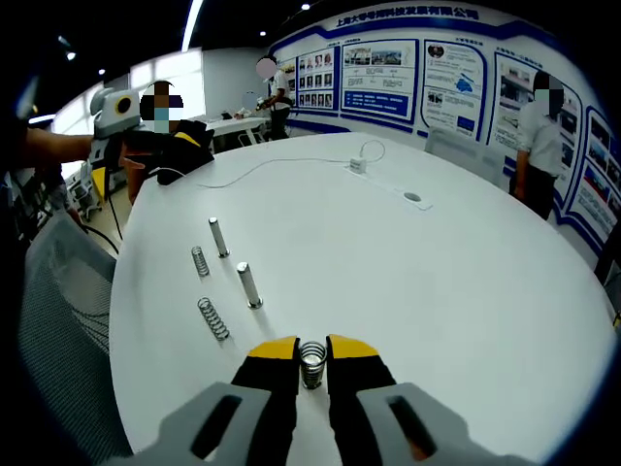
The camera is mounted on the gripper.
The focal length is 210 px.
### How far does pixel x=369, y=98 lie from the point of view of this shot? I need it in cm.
203.8

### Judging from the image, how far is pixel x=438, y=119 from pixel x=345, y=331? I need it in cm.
221.3

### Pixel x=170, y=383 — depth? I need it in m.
0.121

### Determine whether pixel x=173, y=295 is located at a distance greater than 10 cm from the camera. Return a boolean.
true

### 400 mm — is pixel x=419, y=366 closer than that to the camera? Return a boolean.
true

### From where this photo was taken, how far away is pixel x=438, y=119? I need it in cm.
150.8

